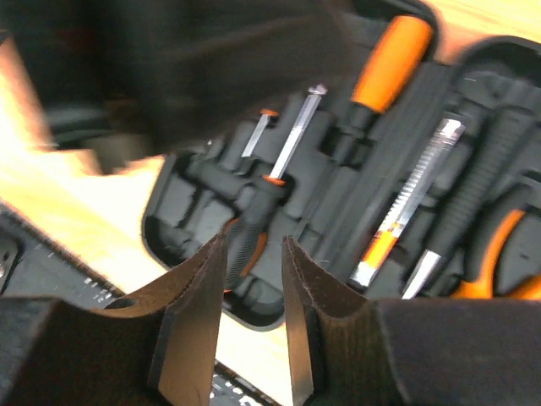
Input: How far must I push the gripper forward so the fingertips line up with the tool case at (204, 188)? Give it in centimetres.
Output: 10.1 cm forward.
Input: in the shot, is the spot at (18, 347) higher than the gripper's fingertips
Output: No.
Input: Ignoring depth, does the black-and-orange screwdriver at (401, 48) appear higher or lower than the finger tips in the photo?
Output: The black-and-orange screwdriver at (401, 48) is higher in the photo.
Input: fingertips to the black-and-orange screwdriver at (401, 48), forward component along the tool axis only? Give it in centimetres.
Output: Roughly 13.3 cm ahead of the tips.
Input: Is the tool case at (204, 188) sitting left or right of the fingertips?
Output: From what I can see, left.
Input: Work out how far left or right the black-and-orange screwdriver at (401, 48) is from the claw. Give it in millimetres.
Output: Best guess: 94 mm to the right.
